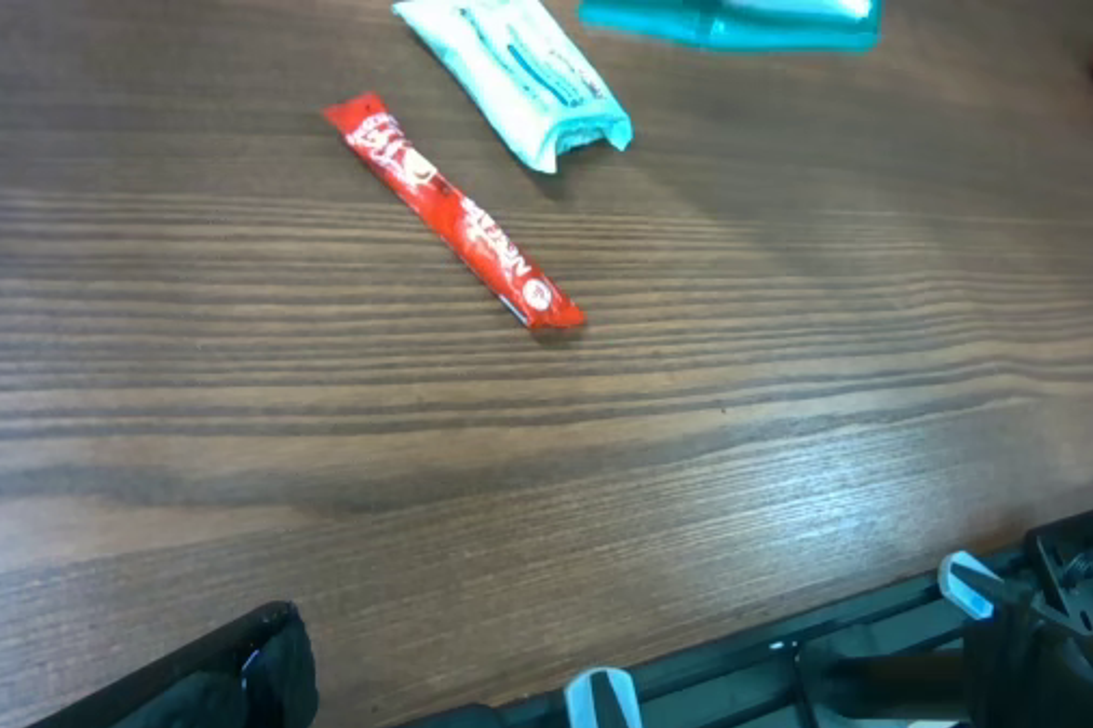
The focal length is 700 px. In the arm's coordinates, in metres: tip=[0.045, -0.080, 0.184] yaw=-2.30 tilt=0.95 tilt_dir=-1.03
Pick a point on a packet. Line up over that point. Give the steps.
Packet: at (502, 44)
Spot straight below the gripper: (442, 686)
Error right in the image ≈ -0.013 m (as if seen from straight overhead; perspective puts the point's pixel right of the landing spot)
Error up in the image ≈ 0.312 m
Image right, in the arm's axes = (cos(yaw), sin(yaw)) = (cos(-2.30), sin(-2.30)) = (-0.666, -0.746)
Image up, in the arm's axes = (-sin(yaw), cos(yaw)) = (0.746, -0.666)
Move = error right × image right + error up × image up = -0.013 × (-0.666, -0.746) + 0.312 × (0.746, -0.666) = (0.241, -0.198) m
New position = tip + move = (0.045, -0.080) + (0.241, -0.198) = (0.286, -0.278) m
Length of the move = √(0.241² + (-0.198)²) = 0.312 m
Lined up before moving (within 0.02 m)? 0.312 ≥ 0.02, so no
